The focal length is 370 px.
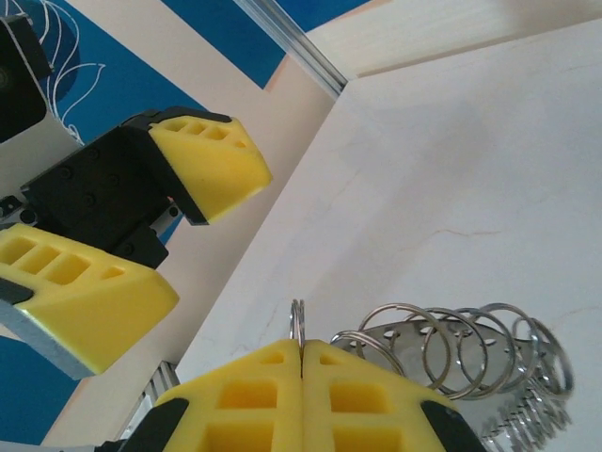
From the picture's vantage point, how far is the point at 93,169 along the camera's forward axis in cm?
17.3

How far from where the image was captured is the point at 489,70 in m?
0.502

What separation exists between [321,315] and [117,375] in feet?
1.627

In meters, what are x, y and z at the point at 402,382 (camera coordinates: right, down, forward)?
(0.020, 0.030, 0.070)

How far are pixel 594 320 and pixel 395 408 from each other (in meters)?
0.306

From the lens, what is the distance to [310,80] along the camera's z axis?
837mm

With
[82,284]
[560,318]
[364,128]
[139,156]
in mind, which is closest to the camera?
[82,284]

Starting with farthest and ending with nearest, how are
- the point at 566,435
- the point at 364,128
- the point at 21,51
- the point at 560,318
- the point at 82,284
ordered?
the point at 364,128
the point at 560,318
the point at 566,435
the point at 21,51
the point at 82,284

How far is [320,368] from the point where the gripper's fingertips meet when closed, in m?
0.019

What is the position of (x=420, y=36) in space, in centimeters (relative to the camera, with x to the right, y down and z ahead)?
(20.0, -31.2, 60.3)

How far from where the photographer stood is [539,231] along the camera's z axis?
345 millimetres

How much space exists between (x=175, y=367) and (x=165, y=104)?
53.5 centimetres

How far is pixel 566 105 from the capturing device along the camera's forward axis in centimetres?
39.0

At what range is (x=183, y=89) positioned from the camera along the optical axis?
2.316 feet

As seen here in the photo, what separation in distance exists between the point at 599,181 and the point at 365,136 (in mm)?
376

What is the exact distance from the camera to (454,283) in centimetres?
38.2

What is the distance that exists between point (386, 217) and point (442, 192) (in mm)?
83

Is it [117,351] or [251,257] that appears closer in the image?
[117,351]

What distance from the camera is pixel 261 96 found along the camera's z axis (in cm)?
78.6

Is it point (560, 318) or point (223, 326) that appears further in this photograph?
point (223, 326)

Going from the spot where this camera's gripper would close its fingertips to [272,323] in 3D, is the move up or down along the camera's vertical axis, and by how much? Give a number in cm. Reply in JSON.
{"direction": "down", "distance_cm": 11.8}

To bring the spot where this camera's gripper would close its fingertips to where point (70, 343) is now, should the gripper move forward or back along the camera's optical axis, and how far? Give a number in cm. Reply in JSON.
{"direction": "forward", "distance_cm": 1.7}

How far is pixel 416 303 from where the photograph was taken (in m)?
0.404

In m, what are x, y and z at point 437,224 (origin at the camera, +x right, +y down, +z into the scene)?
(0.164, -0.002, 0.437)

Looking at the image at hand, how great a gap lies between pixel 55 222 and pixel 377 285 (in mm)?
368

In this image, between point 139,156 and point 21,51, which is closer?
point 21,51

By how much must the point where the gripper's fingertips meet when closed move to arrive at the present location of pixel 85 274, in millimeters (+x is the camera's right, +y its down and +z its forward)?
(-68, -18, 21)
